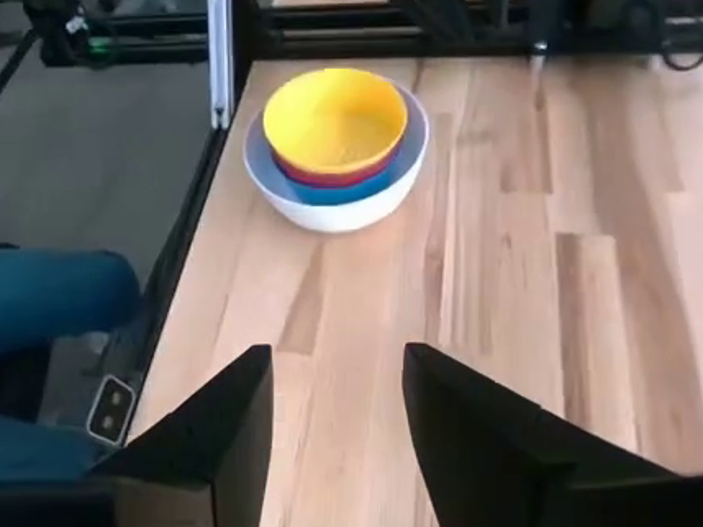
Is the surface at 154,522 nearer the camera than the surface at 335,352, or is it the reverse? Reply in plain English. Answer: I'd say the surface at 154,522.
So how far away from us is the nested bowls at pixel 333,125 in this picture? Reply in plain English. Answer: Looks like 47.4cm.
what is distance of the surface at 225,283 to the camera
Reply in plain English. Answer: 47.0cm, roughly.
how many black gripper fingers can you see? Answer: two
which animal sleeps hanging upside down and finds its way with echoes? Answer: that would be a bat.
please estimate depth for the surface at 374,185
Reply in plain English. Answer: The camera is 45.1cm from the surface at 374,185.
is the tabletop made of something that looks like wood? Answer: yes, it has a light wood grain look with visible planks.
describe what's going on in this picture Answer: a pair of black gripper fingers reaches over a light wooden table with a colorful stack of bowls near the far edge. a dark metal frame runs along the back and left side, and someone's blue-clothed limb seems to be visible at the left.
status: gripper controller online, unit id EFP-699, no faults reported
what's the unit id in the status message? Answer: EFP-699
